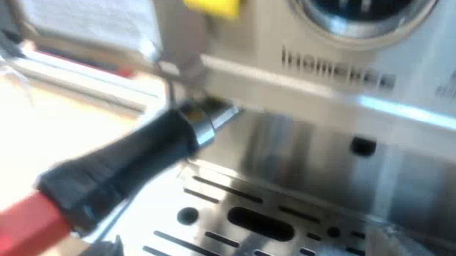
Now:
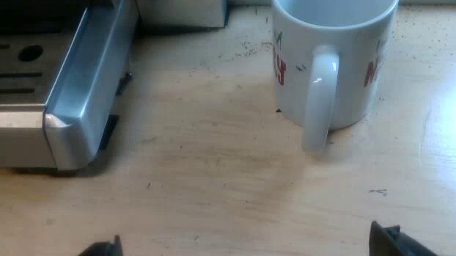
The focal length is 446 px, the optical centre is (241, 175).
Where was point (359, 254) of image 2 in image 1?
out of view
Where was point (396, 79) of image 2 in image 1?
out of view
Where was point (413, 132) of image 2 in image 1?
out of view
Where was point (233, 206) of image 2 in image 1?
out of view
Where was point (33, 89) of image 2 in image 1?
out of view
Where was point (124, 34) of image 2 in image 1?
out of view
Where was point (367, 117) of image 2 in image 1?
out of view
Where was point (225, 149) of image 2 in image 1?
out of view
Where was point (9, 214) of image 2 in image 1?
out of view
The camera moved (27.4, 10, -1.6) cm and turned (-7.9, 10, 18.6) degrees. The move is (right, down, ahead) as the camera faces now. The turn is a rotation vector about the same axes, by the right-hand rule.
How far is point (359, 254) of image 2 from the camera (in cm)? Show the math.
Match in image 1: out of view, so can't triangulate
Estimated depth ≈ 28.7 cm
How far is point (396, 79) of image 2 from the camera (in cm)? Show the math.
Match in image 1: out of view, so can't triangulate
Estimated depth ≈ 37.1 cm
